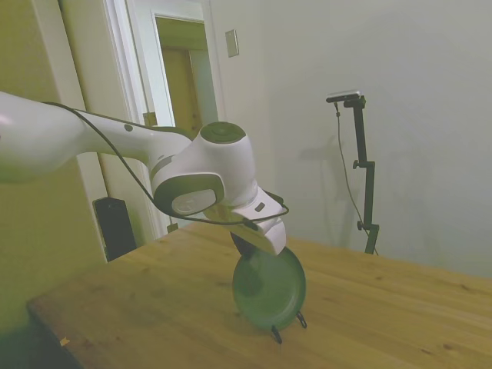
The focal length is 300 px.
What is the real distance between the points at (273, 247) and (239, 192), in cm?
12.6
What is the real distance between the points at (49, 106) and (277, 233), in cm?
39.9
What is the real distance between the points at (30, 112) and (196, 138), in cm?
21.1
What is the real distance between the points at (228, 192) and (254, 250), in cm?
22.2
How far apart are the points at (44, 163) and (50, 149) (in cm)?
1.9
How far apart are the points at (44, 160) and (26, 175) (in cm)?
2.7
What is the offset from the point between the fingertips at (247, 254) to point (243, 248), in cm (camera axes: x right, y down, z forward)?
-0.9, -1.6, -0.6
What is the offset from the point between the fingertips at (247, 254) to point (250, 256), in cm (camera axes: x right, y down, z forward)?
0.7, -0.4, -3.2
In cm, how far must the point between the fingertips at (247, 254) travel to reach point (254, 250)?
3.8
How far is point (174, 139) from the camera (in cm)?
52.7
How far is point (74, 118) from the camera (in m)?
0.420
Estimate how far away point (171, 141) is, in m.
0.523
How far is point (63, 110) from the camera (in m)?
0.415
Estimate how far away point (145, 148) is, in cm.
53.3
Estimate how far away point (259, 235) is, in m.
0.578
